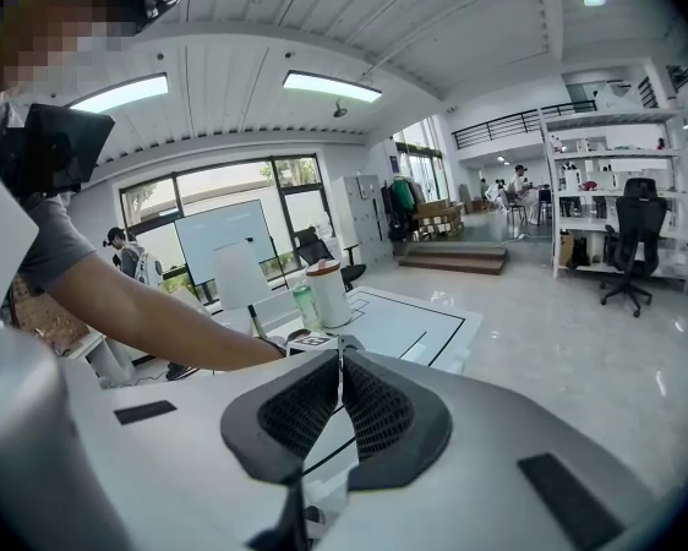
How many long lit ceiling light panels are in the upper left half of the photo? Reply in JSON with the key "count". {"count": 2}
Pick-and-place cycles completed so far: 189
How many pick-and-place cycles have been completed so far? So far, 189 pick-and-place cycles have been completed.
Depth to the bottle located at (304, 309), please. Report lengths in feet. 2.0 ft.
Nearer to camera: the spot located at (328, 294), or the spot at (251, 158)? The spot located at (328, 294).
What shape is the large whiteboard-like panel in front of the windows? Rectangular
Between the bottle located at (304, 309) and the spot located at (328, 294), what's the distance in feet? 0.3 ft.
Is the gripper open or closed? Closed, tips together
